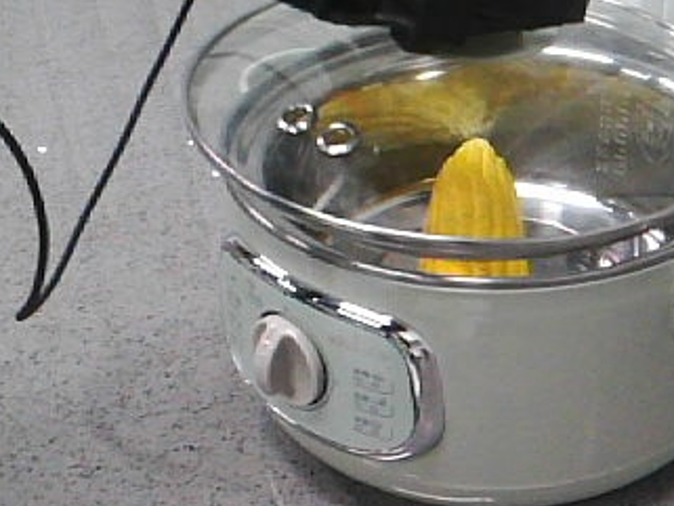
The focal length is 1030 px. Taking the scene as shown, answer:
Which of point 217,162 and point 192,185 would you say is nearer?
point 217,162

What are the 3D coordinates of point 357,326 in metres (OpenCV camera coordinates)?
(0.008, 0.027, 0.376)

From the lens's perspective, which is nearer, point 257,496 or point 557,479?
point 557,479

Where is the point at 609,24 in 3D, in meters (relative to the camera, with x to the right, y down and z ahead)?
(0.131, -0.110, 0.492)

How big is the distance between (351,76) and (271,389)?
181 mm

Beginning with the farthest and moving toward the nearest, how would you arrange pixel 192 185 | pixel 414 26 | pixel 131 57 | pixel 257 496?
pixel 131 57 → pixel 192 185 → pixel 257 496 → pixel 414 26

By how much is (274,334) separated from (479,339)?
3.24 inches

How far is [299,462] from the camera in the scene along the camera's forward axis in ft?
1.568

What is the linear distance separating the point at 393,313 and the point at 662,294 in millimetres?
98

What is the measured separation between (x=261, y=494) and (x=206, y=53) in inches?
7.84

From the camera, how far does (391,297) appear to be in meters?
0.368

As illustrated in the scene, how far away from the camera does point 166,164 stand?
722 mm

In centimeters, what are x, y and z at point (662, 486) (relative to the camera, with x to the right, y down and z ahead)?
(14.4, 10.3, 44.4)

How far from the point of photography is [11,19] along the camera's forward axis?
95.2 cm

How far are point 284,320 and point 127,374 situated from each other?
0.171 m

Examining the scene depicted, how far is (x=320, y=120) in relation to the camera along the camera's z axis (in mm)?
501

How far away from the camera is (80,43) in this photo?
0.903 m

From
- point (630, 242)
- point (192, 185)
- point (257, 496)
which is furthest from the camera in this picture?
point (192, 185)

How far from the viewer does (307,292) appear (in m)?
0.390

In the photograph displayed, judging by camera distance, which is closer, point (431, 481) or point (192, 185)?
point (431, 481)

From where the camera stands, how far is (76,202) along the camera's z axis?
0.688 meters

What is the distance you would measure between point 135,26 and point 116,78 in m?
0.106

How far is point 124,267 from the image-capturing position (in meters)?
0.623
